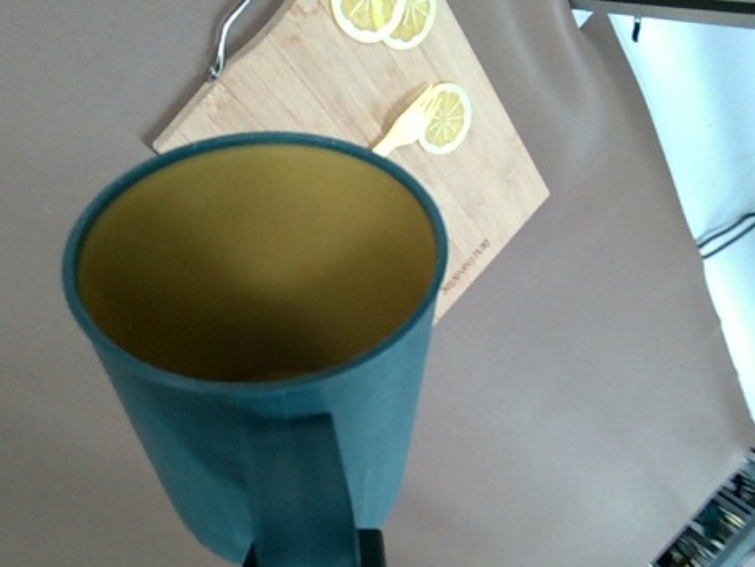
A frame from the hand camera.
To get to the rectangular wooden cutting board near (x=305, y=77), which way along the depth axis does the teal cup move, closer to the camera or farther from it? farther
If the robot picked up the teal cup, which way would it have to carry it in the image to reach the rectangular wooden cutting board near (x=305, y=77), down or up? up
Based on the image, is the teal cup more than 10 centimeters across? Nope.
